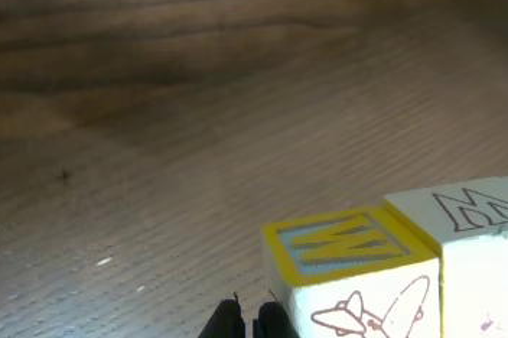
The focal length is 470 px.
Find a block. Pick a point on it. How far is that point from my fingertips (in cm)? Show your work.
Where the fingertips would meet: pixel (247, 325), depth: about 9.5 cm
Block: pixel (352, 266), depth: about 8.6 cm
Ahead = object depth - fingertip depth = 8.6 - 9.5 = -0.9 cm
Right of the fingertips: about 1.9 cm
Down from the fingertips: about -1.4 cm
Total distance = sqrt(ahead^2 + right^2 + down^2) = sqrt((-0.9)^2 + 1.9^2 + (-1.4)^2) = 2.5 cm
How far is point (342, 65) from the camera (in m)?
0.237
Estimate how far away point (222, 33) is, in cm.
20.8
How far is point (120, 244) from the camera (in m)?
0.180
